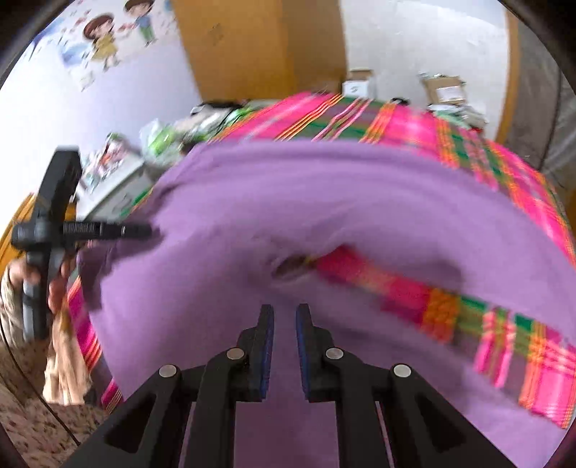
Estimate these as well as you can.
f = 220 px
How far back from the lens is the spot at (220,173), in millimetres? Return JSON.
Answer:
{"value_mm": 281}
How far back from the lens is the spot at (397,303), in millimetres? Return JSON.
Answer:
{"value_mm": 155}
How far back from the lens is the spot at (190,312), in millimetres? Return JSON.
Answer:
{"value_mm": 169}
